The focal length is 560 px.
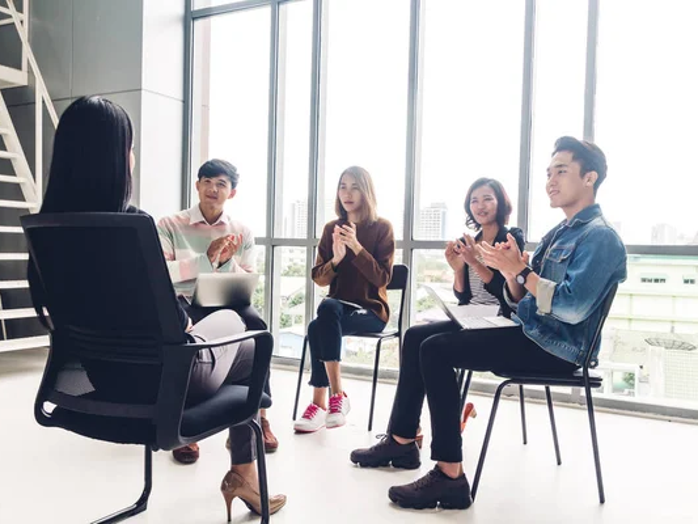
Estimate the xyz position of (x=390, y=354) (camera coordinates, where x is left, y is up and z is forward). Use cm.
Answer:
(-29, -64, 387)

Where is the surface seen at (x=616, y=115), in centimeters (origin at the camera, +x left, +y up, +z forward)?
(-156, 85, 323)

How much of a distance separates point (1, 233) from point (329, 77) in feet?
10.5

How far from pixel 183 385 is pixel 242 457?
54 cm

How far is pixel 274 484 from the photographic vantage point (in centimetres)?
209

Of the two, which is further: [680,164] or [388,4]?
[388,4]

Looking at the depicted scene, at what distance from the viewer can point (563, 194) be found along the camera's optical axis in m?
2.00

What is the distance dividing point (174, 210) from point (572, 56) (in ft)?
10.4

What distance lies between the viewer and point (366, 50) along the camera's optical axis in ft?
13.2

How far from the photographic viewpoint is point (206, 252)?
8.64 ft

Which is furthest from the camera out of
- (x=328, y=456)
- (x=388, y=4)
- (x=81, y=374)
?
(x=388, y=4)

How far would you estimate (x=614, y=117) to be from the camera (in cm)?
324

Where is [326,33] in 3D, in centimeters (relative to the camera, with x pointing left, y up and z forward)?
(16, 170, 417)

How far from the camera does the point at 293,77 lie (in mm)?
4308

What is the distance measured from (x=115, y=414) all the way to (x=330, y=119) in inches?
126

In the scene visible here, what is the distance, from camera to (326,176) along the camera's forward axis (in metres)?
4.18

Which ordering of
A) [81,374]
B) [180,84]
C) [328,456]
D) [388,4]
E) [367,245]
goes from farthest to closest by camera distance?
[180,84] → [388,4] → [367,245] → [328,456] → [81,374]

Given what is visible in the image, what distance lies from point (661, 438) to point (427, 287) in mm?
1530

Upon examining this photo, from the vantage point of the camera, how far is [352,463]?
7.57 ft

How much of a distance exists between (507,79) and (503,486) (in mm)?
2482

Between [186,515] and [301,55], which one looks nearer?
[186,515]

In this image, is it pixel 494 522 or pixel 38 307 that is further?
pixel 494 522

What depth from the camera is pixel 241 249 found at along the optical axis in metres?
2.71
